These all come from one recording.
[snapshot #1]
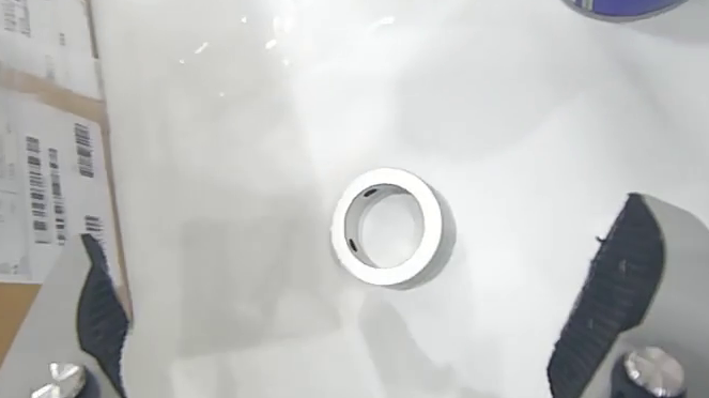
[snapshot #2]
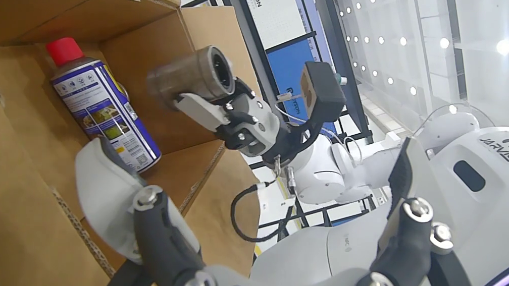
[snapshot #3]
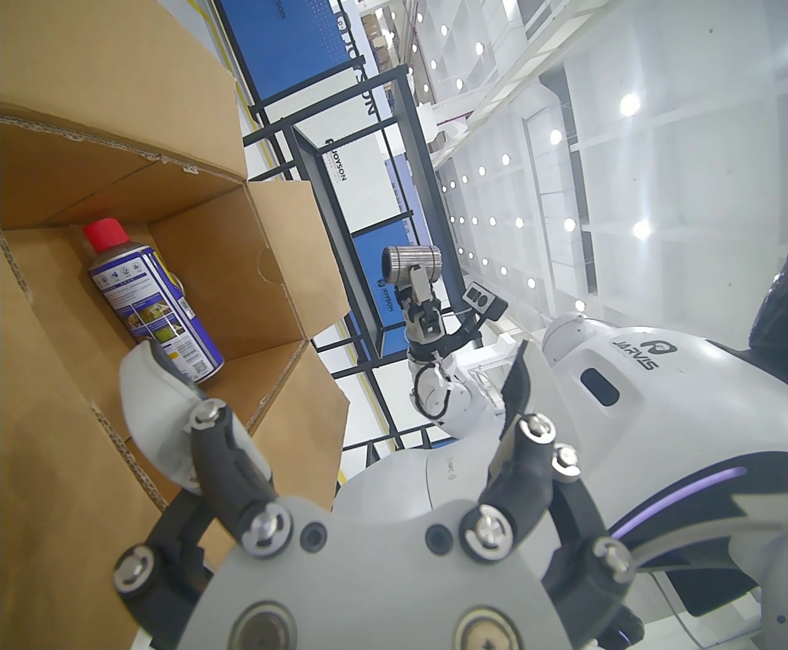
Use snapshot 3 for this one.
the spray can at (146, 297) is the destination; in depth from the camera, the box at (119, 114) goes farther
